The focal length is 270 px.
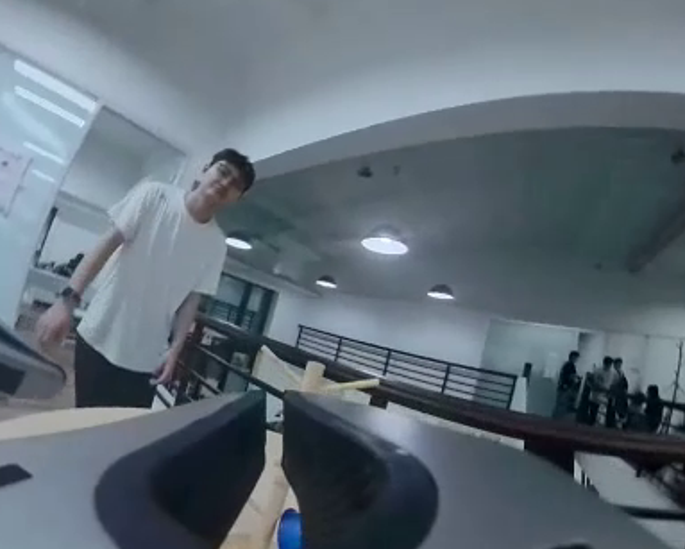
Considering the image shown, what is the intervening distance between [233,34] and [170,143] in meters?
1.272

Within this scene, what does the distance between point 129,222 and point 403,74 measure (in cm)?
151.0

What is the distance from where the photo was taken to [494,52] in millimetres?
1009

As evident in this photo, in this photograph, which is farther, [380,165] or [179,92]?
[380,165]

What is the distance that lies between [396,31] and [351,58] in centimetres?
33.9

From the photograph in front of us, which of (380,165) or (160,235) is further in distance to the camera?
(380,165)

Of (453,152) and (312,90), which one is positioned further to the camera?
(453,152)

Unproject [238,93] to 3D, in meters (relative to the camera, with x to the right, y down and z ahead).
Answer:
(-0.991, -1.873, 2.289)

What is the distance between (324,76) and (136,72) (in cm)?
165.9

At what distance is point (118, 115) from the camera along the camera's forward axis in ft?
4.783

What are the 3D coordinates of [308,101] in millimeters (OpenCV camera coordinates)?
(-188, -1185, 1634)

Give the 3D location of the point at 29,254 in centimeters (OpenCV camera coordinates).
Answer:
(-209.1, -10.7, 106.8)

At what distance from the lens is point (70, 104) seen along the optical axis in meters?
1.149

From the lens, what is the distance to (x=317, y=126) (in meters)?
1.499

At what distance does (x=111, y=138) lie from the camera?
161.9 cm

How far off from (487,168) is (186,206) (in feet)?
10.950

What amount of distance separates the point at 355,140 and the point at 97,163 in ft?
7.189

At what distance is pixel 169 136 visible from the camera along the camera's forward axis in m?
1.840

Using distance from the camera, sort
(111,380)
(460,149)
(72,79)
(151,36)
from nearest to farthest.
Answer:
(111,380) < (72,79) < (151,36) < (460,149)

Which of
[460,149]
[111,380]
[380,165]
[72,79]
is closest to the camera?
[111,380]

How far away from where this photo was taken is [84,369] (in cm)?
75.9

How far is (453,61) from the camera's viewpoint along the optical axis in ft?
3.670

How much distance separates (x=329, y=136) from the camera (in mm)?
1415
